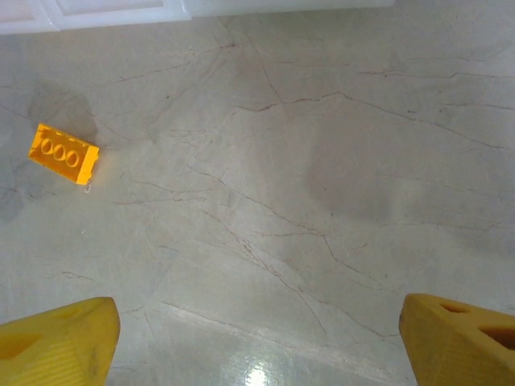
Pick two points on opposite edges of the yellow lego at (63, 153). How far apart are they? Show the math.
True span ≈ 3.2 cm
Endpoints: (56, 171), (71, 136)
Span in the image = √((71 - 56)² + (171 - 136)²) = 38 px
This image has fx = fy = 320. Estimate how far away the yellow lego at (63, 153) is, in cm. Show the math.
Depth = focal length · true span / span in the image = 320 · 3.2 / 38 = 26.9 cm
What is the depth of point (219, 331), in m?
0.204
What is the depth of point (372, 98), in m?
0.183
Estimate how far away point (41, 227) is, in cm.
27.0
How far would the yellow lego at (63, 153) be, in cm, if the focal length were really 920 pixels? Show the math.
Depth = focal length · true span / span in the image = 920 · 3.2 / 38 = 77.5 cm
